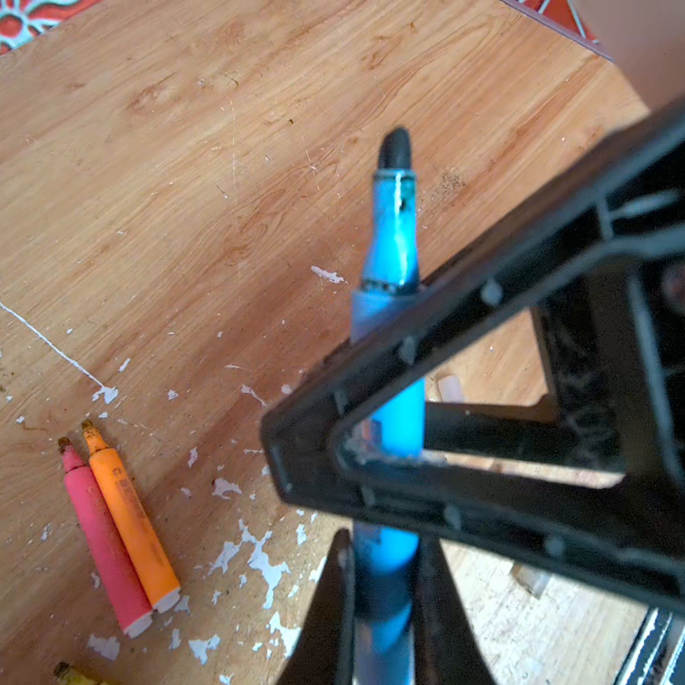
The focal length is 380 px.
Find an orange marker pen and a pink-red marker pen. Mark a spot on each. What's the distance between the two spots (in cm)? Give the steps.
Orange marker pen: pixel (135, 526), depth ≈ 23.1 cm
Pink-red marker pen: pixel (131, 605), depth ≈ 21.7 cm
Gap across the image ≈ 3.5 cm
Depth gap = 23.1 - 21.7 = 1.4 cm
Straight-line distance = √(gap across the image² + depth gap²) = √(3.5² + 1.4²) = 3.8 cm
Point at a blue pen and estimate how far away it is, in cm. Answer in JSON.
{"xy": [386, 548], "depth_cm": 7.8}
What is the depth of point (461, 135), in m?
0.36
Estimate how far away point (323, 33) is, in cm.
41.5
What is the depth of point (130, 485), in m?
0.24
